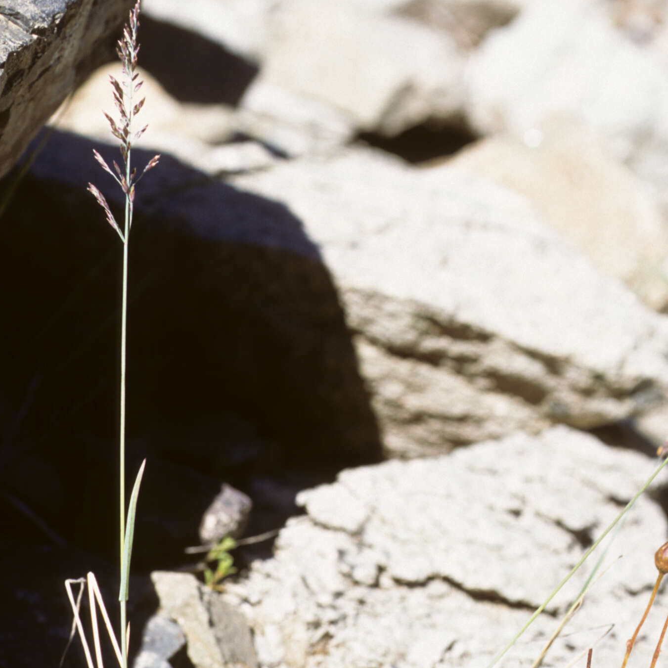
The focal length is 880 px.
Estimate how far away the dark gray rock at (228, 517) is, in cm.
195.7
